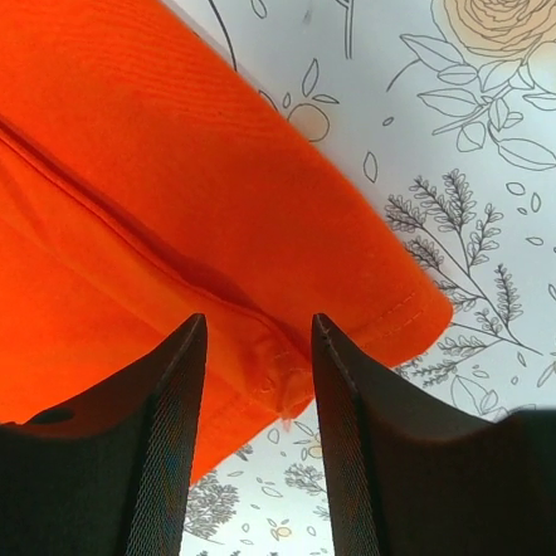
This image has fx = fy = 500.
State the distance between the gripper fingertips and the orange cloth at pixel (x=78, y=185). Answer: The fingertips are 0.073 m from the orange cloth at pixel (x=78, y=185).
